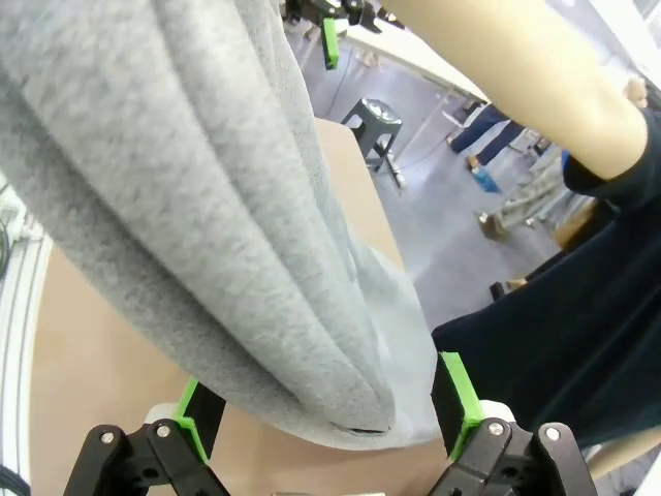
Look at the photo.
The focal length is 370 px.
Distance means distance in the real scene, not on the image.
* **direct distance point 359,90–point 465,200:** 4.8 ft.
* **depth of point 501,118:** 9.5 ft.
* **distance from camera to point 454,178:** 10.1 ft.
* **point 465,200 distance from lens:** 9.5 ft.
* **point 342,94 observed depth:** 10.1 ft.
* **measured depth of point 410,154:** 9.7 ft.
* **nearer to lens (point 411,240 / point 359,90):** Point 411,240.
